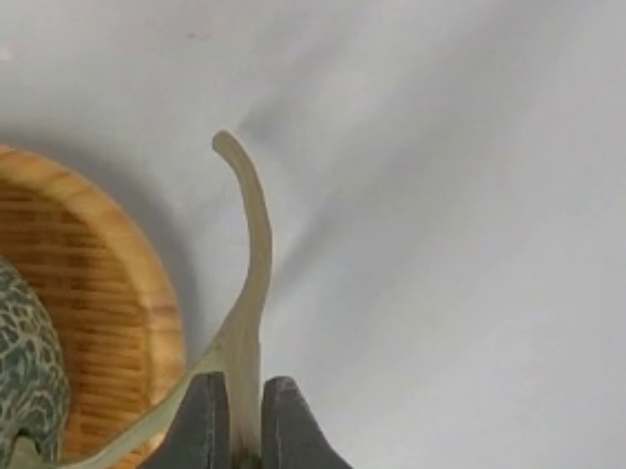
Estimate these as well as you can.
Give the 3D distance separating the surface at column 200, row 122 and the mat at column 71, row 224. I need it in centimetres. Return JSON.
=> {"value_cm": 4.8}
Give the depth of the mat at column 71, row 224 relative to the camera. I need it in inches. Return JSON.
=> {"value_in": 9.4}
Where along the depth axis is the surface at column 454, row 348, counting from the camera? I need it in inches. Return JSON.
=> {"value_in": 10.3}
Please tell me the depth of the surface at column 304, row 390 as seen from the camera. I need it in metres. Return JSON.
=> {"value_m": 0.264}
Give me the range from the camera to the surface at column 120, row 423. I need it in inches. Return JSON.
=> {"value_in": 9.9}
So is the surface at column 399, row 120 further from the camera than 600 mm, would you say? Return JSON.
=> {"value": false}
